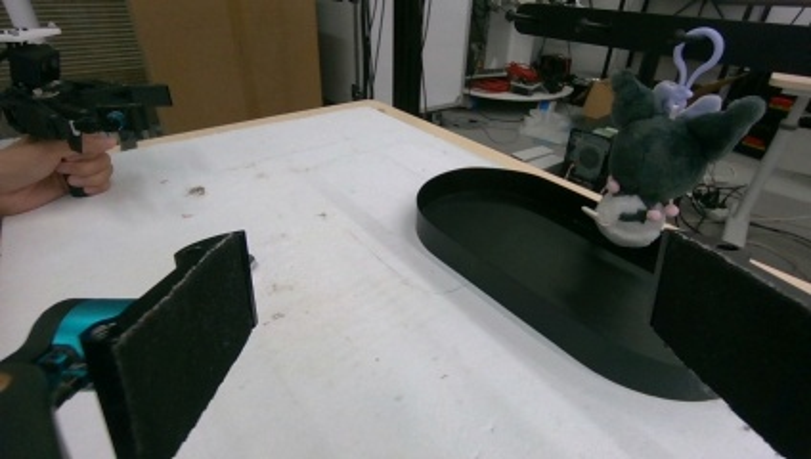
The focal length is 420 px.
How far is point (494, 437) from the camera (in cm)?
22.8
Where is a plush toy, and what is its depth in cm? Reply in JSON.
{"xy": [678, 136], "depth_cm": 27.6}
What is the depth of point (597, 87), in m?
2.430
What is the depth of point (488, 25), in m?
2.910
